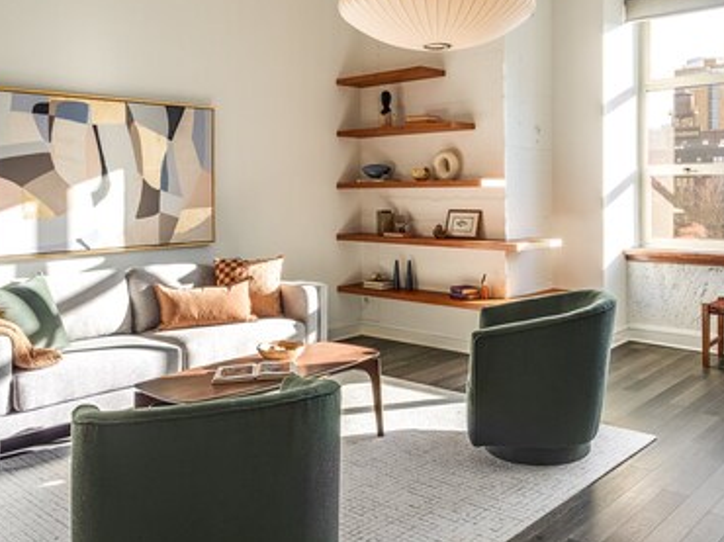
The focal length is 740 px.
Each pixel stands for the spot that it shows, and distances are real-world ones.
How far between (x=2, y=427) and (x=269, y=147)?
9.74 ft

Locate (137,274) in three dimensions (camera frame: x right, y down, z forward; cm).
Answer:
(-140, 2, 490)

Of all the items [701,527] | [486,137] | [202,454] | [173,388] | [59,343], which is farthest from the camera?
[486,137]

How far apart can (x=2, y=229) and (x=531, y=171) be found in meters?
3.68

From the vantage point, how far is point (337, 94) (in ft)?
21.0

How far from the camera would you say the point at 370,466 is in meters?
3.51

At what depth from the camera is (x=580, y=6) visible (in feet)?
18.7

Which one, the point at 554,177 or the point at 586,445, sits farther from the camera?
the point at 554,177

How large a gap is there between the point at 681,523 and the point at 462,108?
380 cm

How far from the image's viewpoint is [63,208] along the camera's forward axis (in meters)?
4.77

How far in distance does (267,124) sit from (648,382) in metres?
3.42

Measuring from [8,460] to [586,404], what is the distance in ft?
9.11

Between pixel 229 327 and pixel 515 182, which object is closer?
pixel 229 327

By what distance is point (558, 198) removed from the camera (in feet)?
19.7

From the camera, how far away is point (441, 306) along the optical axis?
5903mm

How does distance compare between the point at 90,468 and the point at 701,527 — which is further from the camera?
the point at 701,527

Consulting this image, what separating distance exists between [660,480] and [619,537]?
61cm

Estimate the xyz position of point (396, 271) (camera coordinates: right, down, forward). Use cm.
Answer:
(30, 0, 626)

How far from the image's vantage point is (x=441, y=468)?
3.45 m

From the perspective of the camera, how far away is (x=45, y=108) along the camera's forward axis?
465 cm

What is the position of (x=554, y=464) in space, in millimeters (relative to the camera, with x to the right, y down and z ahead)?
(897, 899, 3390)

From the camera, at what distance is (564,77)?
19.2ft

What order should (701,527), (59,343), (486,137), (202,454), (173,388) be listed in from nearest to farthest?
(202,454), (701,527), (173,388), (59,343), (486,137)
